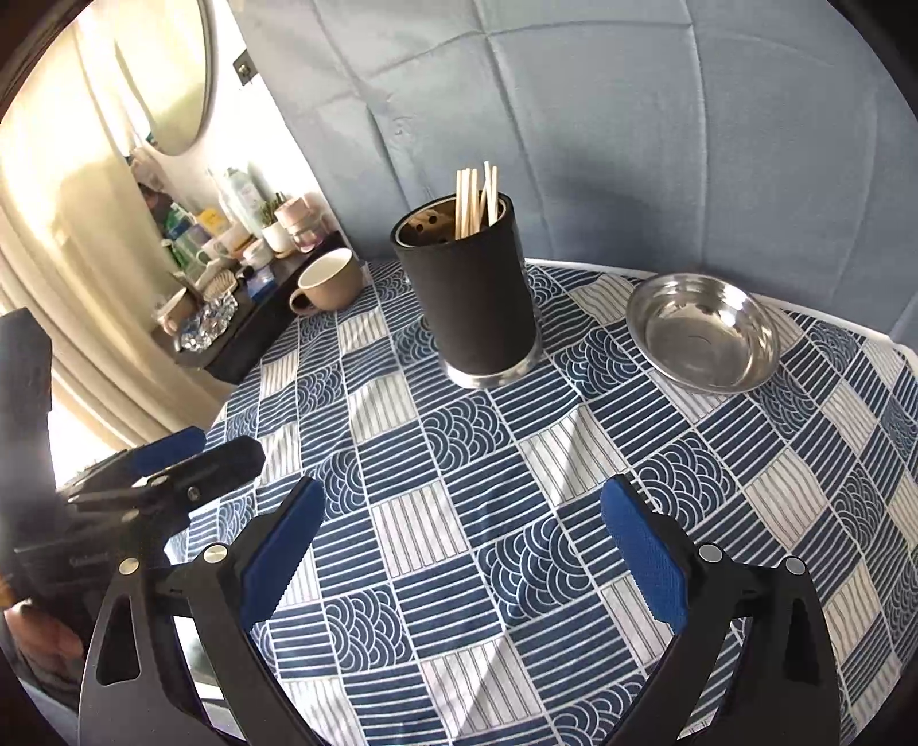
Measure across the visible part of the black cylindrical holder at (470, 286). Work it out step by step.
Physical span ≈ 9.5 cm
Edge pixels: (419, 302), (525, 280)
Span in pixels = √((525 - 419)² + (302 - 280)²) = 108 px
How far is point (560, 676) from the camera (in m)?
0.176
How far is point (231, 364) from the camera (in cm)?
47.8
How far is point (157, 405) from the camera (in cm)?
75.6
